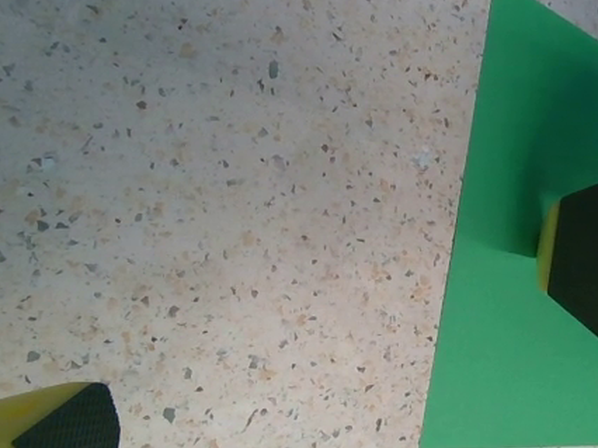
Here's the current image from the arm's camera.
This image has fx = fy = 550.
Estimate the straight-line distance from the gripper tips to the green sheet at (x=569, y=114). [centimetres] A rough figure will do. 20 cm
